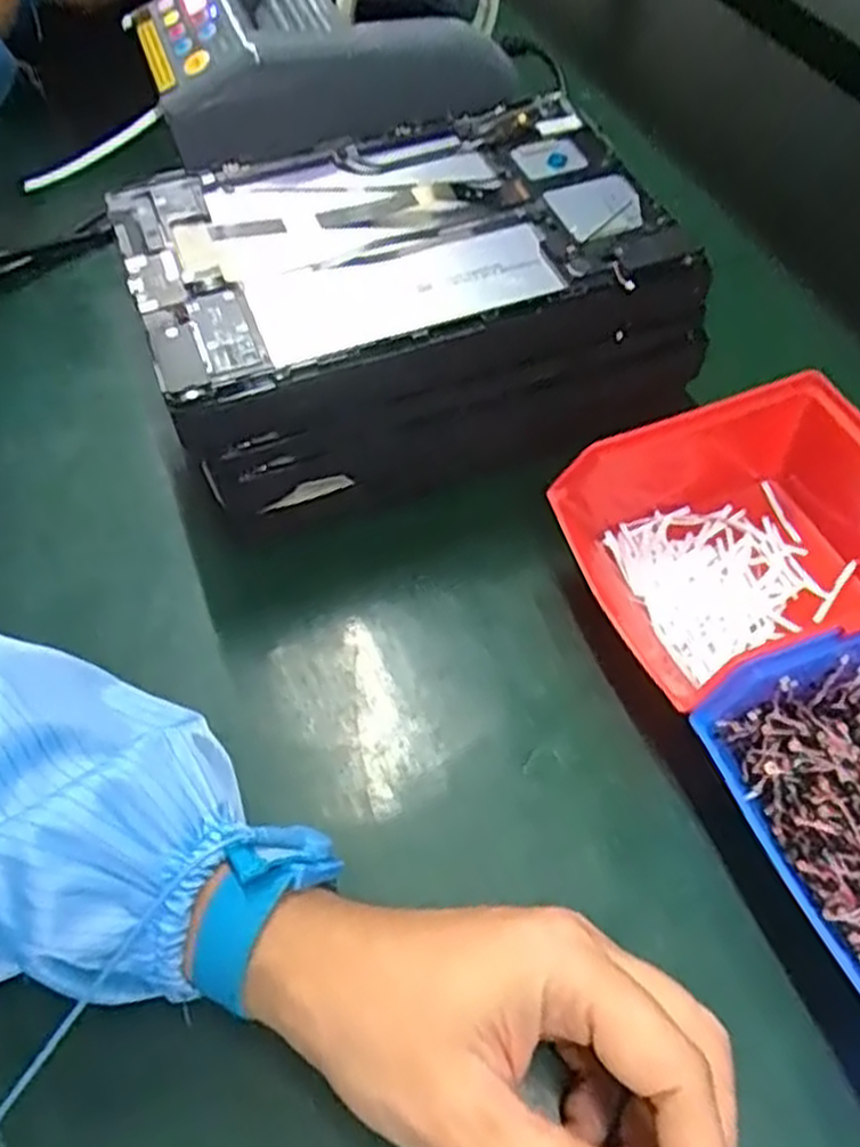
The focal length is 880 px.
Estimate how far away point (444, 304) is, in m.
0.381
